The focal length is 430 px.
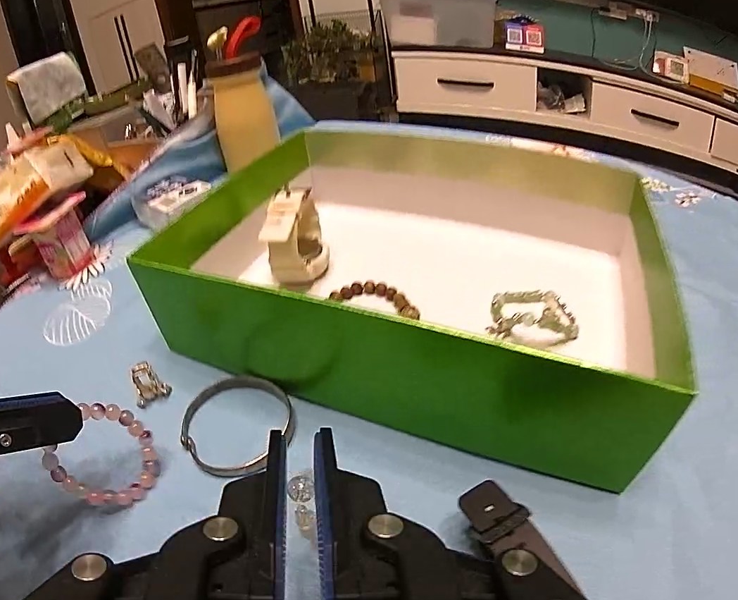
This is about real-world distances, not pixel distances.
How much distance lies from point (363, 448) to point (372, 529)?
131 mm

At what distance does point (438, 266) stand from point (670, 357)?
7.07 inches

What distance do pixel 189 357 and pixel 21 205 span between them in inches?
9.80

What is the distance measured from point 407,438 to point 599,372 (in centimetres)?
10.1

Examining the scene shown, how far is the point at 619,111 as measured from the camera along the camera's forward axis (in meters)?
1.464

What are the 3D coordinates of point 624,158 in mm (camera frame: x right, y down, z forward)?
(1151, -632, 1613)

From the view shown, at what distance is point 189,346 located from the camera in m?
0.240

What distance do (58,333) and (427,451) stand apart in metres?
0.290

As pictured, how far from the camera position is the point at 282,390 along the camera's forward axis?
22.5cm

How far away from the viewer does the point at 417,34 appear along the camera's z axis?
156.4cm

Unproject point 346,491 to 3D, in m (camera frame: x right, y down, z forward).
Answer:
(-0.004, 0.040, 0.084)

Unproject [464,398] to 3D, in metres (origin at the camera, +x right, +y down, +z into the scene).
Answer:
(0.039, 0.038, 0.169)

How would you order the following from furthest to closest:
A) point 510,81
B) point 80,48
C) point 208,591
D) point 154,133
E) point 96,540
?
point 80,48 > point 510,81 > point 154,133 > point 96,540 > point 208,591

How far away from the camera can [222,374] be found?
0.786 feet

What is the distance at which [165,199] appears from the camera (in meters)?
0.371

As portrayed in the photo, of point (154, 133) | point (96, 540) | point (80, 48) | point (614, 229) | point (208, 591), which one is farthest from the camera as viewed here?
point (80, 48)

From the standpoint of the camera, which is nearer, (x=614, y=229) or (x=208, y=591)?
(x=208, y=591)

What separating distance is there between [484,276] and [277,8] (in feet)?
13.106

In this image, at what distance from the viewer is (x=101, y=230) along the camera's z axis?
1.277 ft

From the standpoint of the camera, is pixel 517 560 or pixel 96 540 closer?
pixel 517 560

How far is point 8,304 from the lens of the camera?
321mm

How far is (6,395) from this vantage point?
229mm

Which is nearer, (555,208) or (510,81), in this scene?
(555,208)
